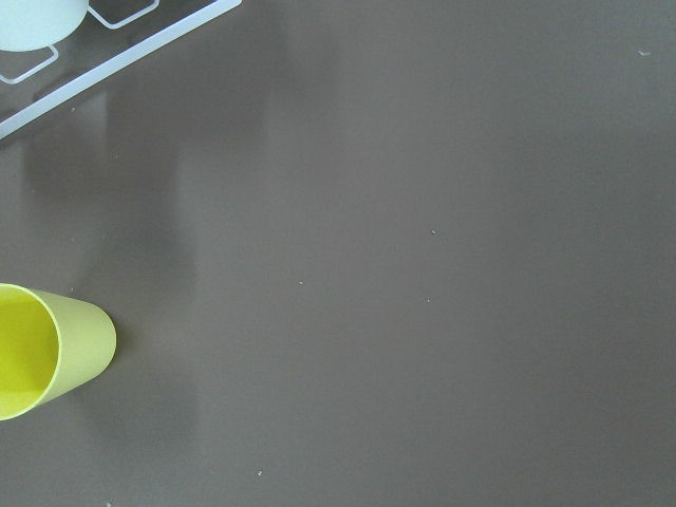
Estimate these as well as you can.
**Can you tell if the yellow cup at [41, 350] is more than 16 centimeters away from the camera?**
yep

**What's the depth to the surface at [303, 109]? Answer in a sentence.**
In this image, the depth of the surface at [303, 109] is roughly 36.4 centimeters.

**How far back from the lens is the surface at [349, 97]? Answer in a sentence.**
Relative to the camera, the surface at [349, 97] sits at a depth of 36.3 centimeters.

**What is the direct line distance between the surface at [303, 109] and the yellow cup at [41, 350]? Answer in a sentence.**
From the surface at [303, 109] to the yellow cup at [41, 350] it is 25.5 centimeters.

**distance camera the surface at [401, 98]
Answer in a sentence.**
In this image, the depth of the surface at [401, 98] is roughly 36.0 centimeters.

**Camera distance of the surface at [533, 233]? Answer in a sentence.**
The camera sees the surface at [533, 233] at a depth of 34.3 centimeters.

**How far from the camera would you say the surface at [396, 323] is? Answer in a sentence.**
The surface at [396, 323] is at a depth of 34.3 centimeters.

